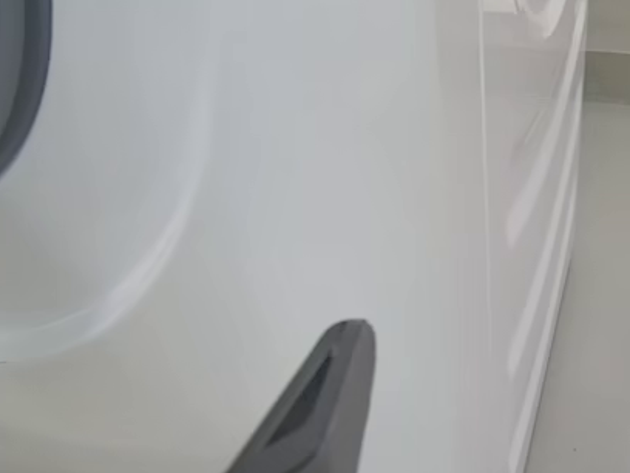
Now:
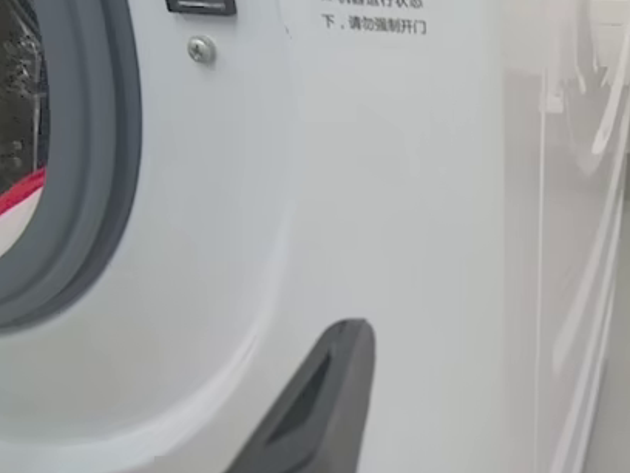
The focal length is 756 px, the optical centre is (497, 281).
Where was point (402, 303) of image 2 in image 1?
[335, 146]
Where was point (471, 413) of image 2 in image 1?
[416, 265]
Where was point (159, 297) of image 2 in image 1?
[87, 163]
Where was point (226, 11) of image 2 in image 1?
out of view
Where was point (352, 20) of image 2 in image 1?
out of view
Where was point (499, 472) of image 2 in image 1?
[448, 327]
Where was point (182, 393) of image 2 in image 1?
[122, 267]
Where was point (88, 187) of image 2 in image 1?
out of view
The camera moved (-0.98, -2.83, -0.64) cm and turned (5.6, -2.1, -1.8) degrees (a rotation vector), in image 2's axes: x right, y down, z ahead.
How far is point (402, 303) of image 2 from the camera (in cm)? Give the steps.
In image 1: (335, 146)
Lens distortion: small
Without the rotation = (335, 146) rotated by (-5.6, 2.1, 1.8) degrees = (369, 217)
Parallax in y = 217 - 303 = -86 px
Pixels from centre = 217 - 281 = -64 px
Depth = (focal length * move down - pixels from centre * move ahead) / parallax = (756 * (-2.83) - (-64) * (-0.64)) / (-86) = (-2139.48 - 40.96) / (-86) = -2180.44 / (-86) = 25.4 cm
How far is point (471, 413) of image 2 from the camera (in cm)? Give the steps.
In image 1: (416, 265)
Lens distortion: small
Without the rotation = (416, 265) rotated by (-5.6, 2.1, 1.8) degrees = (443, 337)
Parallax in y = 337 - 413 = -76 px
Pixels from centre = 337 - 281 = 56 px
Depth = (focal length * move down - pixels from centre * move ahead) / parallax = (756 * (-2.83) - 56 * (-0.64)) / (-76) = (-2139.48 - (-35.84)) / (-76) = -2103.64 / (-76) = 27.7 cm
